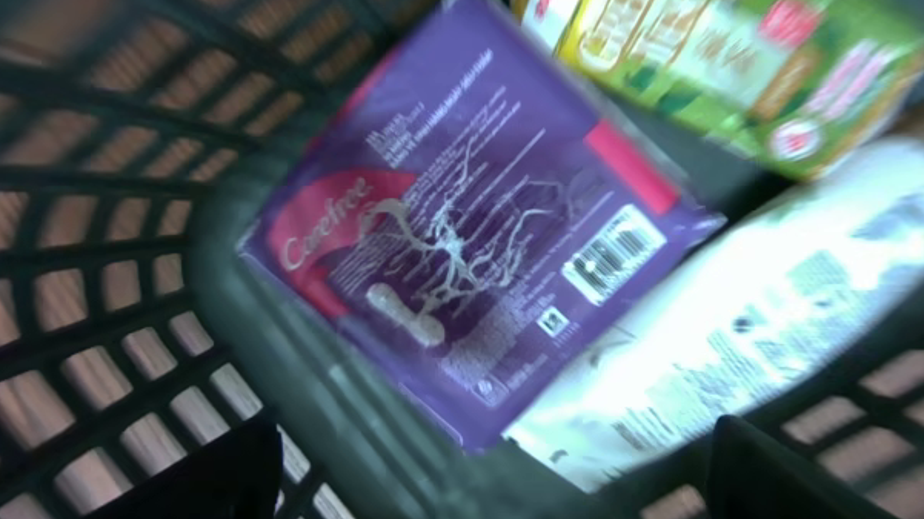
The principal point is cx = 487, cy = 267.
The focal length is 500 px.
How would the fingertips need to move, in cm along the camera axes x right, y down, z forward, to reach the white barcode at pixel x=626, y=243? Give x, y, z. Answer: (5.1, -4.2, 8.3)
